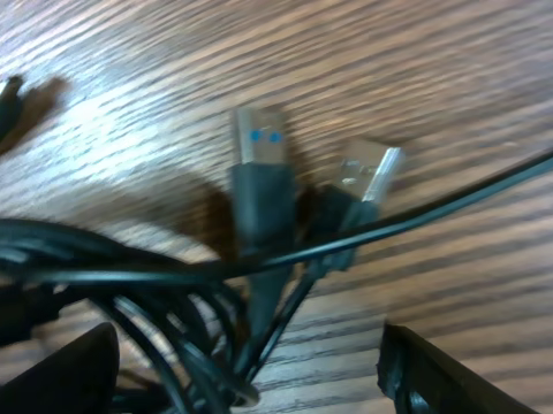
<question>Distance of the surface at (279, 78) relative to the surface at (449, 396)?</question>
<answer>Somewhere around 7.5cm.</answer>
<question>Could you work out the distance between the surface at (516, 174) and the surface at (418, 28)?</question>
<answer>Roughly 3.9cm.</answer>
<question>How far from the camera would you say the surface at (449, 396) is?</question>
<answer>The depth is 6.8cm.</answer>
<question>What's the z-distance of the surface at (418, 28) from the camera?</question>
<answer>Estimated at 8.3cm.</answer>
